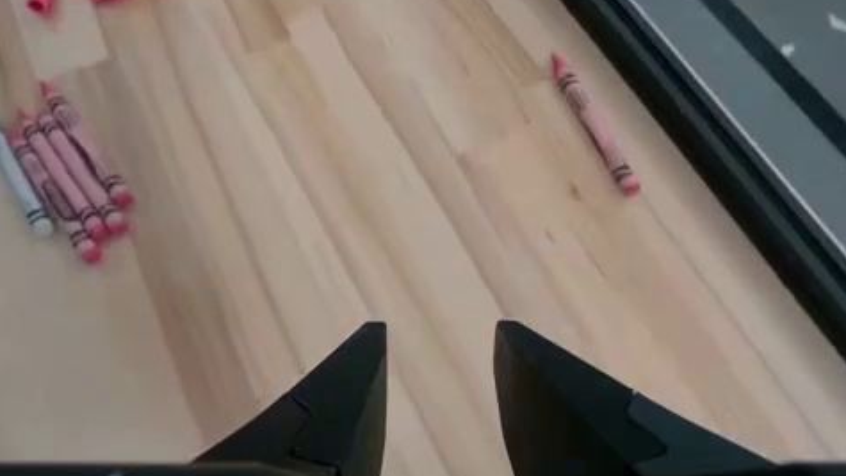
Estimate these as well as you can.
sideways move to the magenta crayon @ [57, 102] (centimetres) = left 18.8
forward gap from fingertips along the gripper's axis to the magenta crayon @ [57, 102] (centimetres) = 21.7
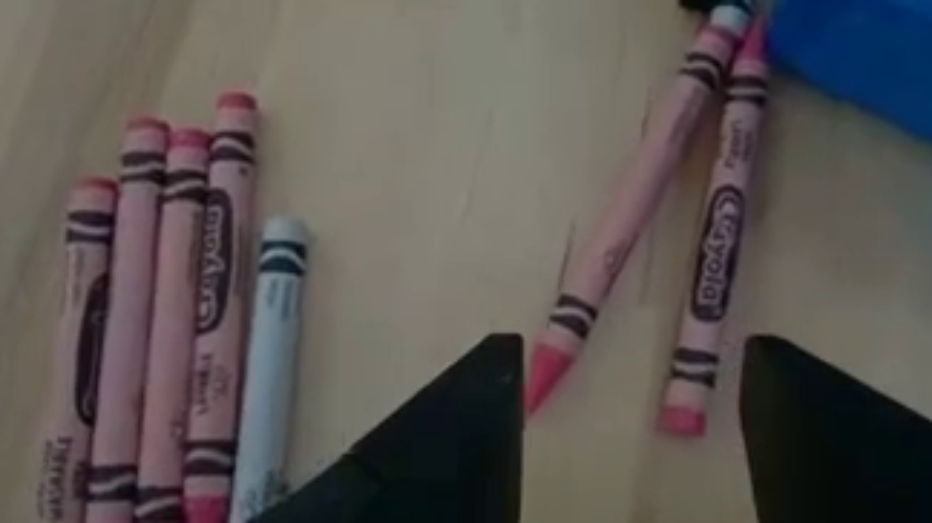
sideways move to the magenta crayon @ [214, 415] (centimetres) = left 7.4
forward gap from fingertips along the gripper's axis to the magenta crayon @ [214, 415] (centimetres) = 5.3
